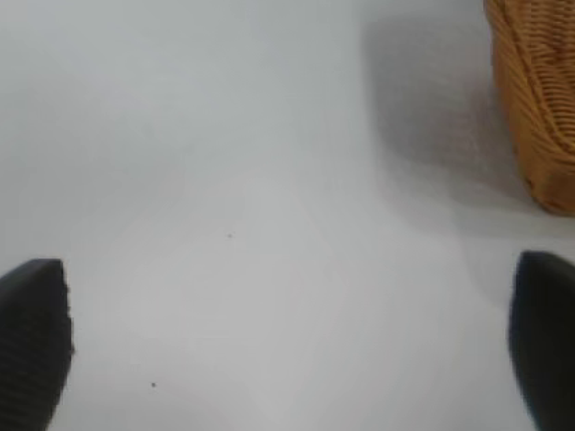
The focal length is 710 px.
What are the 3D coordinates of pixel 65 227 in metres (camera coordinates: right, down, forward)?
(-0.130, 0.007, 0.418)

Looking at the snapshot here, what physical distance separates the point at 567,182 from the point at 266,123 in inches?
7.63

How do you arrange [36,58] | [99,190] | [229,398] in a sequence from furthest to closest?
1. [36,58]
2. [99,190]
3. [229,398]

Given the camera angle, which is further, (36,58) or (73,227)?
(36,58)

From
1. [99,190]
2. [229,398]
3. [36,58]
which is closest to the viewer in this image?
[229,398]

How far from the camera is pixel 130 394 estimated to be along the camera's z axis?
0.366 meters

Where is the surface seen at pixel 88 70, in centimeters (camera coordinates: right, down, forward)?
(-14.1, -10.3, 49.5)

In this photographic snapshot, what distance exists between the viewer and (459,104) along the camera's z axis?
491mm

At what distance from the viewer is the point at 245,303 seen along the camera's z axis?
396mm

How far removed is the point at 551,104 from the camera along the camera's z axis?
1.590 ft

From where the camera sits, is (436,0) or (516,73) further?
(436,0)

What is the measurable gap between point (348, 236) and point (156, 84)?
0.178m

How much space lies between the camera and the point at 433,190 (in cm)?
44.5

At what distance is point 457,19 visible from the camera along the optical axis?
1.806 feet

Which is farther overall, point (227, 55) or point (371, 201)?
point (227, 55)

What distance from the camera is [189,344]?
0.382m

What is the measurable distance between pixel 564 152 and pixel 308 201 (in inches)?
5.93

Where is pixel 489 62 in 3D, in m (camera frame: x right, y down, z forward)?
(0.151, -0.115, 0.520)

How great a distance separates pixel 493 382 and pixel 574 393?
0.290 m

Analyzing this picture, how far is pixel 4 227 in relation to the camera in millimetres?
416

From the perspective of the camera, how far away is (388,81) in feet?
1.647

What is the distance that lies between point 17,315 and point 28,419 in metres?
0.017

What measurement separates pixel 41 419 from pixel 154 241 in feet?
0.991
